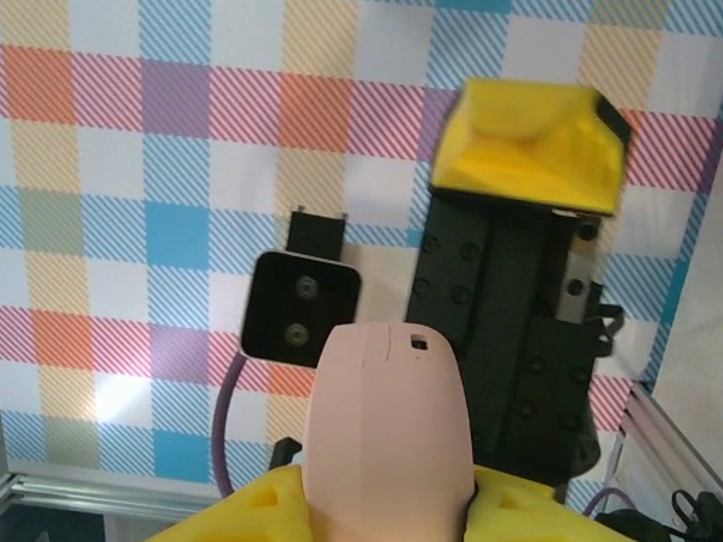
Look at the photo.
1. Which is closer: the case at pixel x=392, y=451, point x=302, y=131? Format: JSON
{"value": "case at pixel x=392, y=451"}
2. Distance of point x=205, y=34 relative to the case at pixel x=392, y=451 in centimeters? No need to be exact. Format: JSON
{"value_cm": 71}
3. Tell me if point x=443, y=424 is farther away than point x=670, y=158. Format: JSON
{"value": false}
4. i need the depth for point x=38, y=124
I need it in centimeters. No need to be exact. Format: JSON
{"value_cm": 74}
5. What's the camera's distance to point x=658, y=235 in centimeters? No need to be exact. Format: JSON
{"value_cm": 69}
